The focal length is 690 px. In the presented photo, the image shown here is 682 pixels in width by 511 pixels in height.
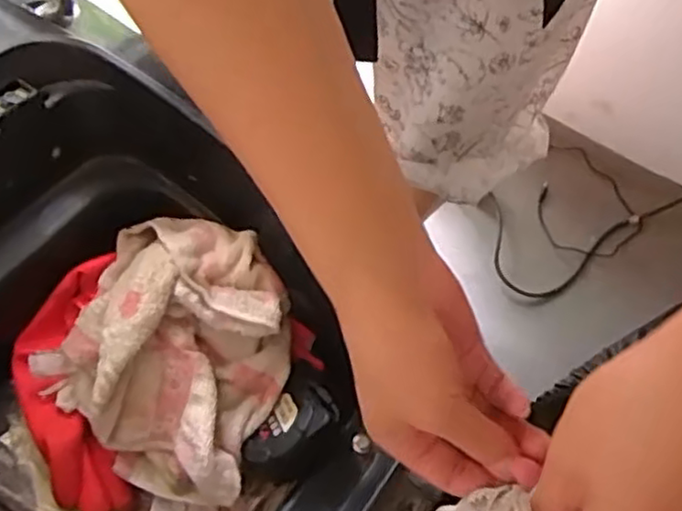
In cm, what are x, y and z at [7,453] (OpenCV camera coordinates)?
(-26.6, 15.9, 55.9)

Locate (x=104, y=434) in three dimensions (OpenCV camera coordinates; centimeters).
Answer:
(-18.0, 13.6, 53.1)

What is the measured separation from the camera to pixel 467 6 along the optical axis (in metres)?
0.54

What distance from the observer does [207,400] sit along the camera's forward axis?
0.53m

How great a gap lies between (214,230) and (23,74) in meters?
0.18

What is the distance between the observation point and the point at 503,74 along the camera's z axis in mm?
582

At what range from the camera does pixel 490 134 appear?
671 mm

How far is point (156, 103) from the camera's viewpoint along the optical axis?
21.85 inches

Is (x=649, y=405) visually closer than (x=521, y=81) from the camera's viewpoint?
Yes

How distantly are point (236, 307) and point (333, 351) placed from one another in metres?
0.11

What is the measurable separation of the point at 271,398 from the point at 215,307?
0.09m

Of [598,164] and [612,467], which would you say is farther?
[598,164]

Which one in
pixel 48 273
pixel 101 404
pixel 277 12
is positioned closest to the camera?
pixel 277 12

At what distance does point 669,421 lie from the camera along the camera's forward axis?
229 millimetres

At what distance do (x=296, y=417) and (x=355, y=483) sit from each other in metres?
0.07

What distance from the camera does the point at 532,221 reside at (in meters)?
1.12

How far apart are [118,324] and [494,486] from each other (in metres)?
0.32

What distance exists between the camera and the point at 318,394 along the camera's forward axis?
1.768 feet

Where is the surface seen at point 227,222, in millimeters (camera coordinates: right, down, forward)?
(-96, -27, 590)

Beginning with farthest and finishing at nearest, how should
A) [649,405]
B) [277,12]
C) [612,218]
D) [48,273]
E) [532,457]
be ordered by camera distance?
[612,218], [48,273], [532,457], [277,12], [649,405]

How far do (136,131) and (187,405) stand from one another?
8.67 inches

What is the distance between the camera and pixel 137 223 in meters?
0.61
